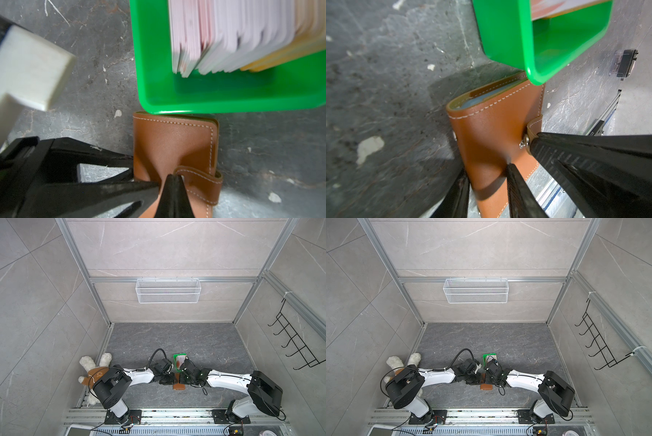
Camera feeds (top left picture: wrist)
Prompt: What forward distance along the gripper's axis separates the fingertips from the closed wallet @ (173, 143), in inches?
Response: 0.7 in

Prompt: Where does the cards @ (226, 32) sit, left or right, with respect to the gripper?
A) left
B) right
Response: B) right

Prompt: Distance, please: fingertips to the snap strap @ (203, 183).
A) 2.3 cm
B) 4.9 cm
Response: A) 2.3 cm

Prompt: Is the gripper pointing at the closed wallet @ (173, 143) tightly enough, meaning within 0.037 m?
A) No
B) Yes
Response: B) Yes

